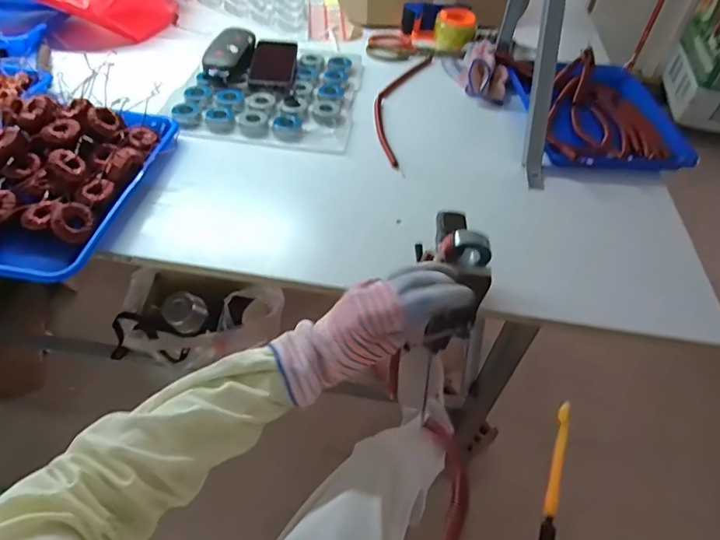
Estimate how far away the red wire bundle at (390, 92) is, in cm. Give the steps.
Edges: (429, 55), (394, 169)
Physical size ~ 21.1 cm
Size in the image = sqrt((429 - 394)**2 + (169 - 55)**2) = 119 px
Focal length ~ 480 px
Depth = focal length * physical size / size in the image = 480 * 21.1 / 119 = 85.1 cm
